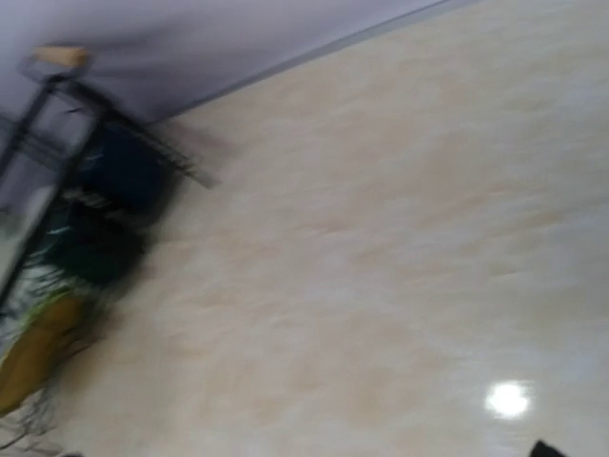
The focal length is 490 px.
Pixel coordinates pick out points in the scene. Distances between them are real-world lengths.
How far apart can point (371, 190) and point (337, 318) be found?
10.7 cm

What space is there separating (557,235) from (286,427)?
0.756 ft

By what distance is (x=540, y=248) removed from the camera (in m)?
0.285

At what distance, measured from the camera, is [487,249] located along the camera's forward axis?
0.307m

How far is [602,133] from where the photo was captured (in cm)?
28.7

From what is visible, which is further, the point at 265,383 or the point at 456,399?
the point at 265,383

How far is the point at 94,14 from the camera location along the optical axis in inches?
20.53

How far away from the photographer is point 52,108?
0.689 m

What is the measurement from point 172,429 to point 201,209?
23.3 cm

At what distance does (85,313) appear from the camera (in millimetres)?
570

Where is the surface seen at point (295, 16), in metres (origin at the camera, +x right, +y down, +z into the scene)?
(-0.005, -0.226, 0.492)

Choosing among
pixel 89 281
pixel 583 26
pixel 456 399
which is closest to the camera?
pixel 456 399

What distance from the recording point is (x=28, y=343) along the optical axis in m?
0.517

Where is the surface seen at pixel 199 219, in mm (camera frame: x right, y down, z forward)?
(-109, -10, 522)

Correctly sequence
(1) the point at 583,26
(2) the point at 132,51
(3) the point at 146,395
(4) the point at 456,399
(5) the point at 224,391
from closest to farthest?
(4) the point at 456,399 < (1) the point at 583,26 < (5) the point at 224,391 < (3) the point at 146,395 < (2) the point at 132,51

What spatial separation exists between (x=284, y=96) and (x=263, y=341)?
0.885ft

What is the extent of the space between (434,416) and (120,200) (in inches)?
16.50

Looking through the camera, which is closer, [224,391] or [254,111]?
[224,391]

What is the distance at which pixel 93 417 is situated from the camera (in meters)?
0.500

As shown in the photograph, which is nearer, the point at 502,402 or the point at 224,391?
the point at 502,402

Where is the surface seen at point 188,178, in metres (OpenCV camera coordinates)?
(-0.133, -0.060, 0.572)

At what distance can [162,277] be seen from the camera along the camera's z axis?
522 mm

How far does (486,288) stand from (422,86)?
194 millimetres
